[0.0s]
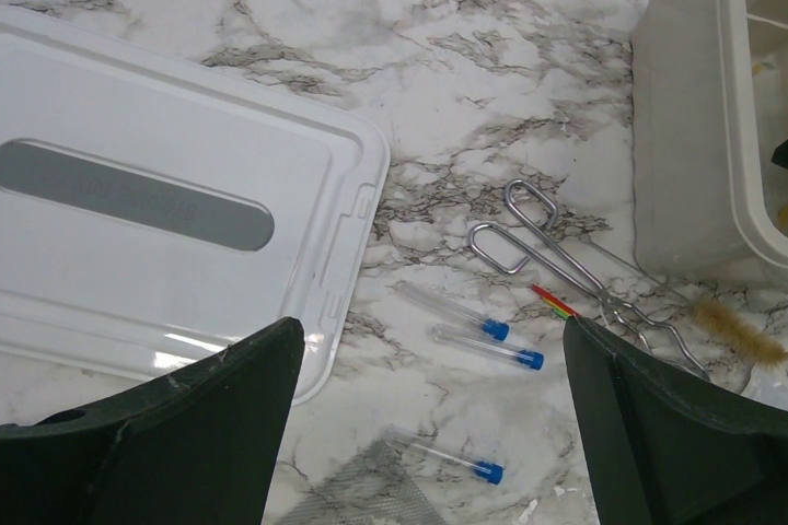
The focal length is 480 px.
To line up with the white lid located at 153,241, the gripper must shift left.
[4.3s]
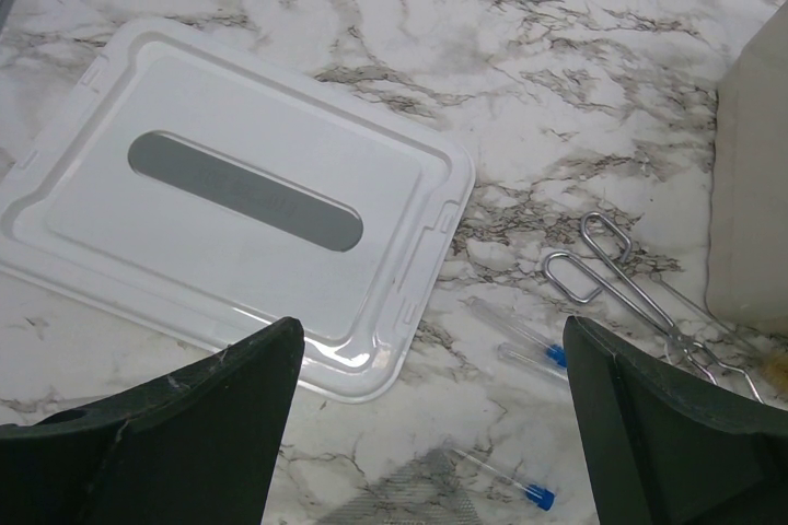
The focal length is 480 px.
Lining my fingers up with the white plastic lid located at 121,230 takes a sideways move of two hundred seventeen millimetres left.
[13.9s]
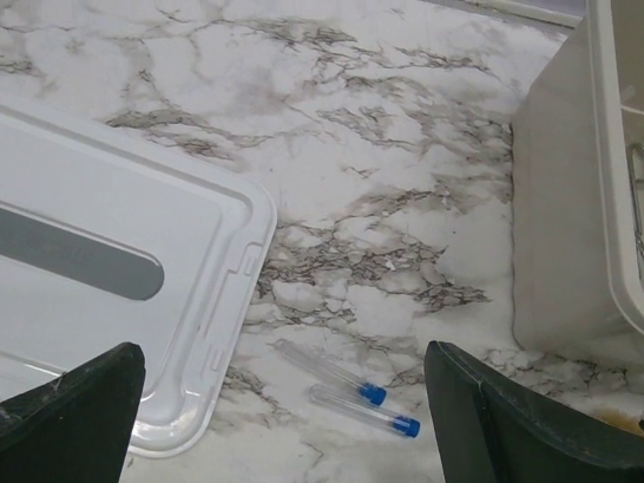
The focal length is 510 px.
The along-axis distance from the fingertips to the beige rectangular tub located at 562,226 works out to one hundred ninety-one millimetres.
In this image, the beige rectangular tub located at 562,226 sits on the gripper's right.
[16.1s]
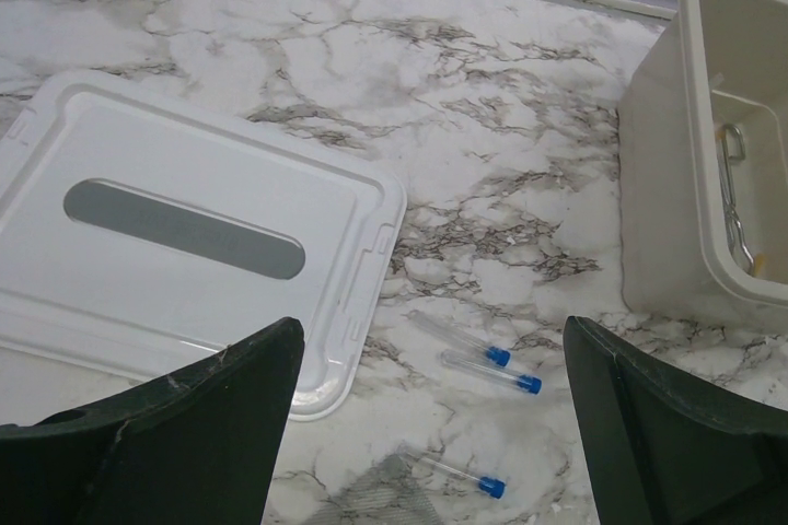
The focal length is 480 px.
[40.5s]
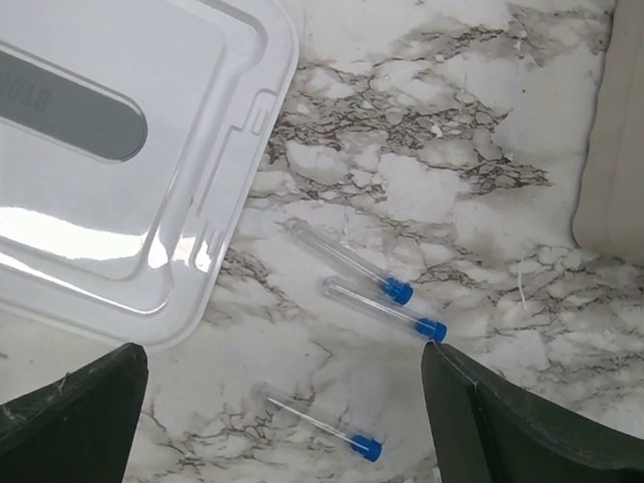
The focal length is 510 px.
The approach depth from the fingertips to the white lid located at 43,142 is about one hundred forty-five millimetres.
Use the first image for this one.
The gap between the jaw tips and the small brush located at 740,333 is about three hundred twenty-nine millimetres.
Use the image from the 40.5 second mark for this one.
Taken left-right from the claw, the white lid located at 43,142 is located one hundred thirty millimetres left.
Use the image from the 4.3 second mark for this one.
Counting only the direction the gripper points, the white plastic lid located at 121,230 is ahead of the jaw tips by one hundred forty-two millimetres.
